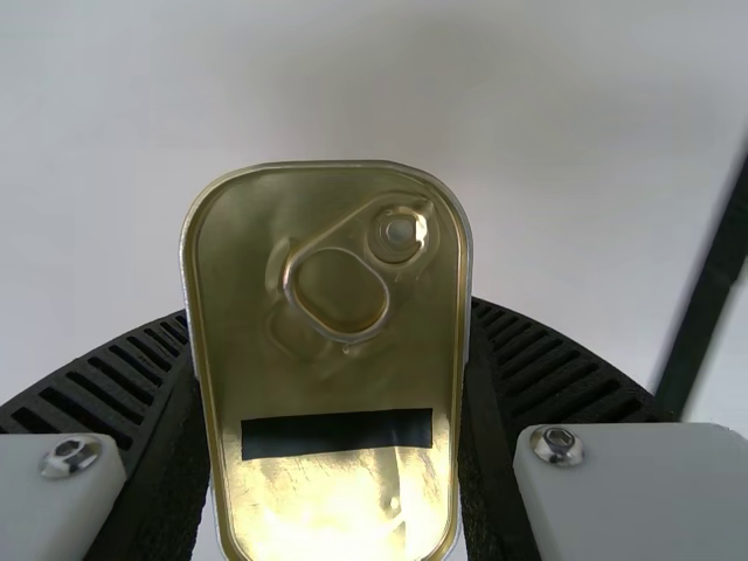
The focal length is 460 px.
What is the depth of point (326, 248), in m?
0.085
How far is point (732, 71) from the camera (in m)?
0.191
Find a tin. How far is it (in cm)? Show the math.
Pixel: (333, 364)
Opposite edges: (193, 361), (466, 361)
Apparent span = 466 - 193 = 273 px
Physical span ~ 5.3 cm
Depth = focal length * physical span / apparent span = 460 * 5.3 / 273 = 8.9 cm
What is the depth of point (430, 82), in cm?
20.9
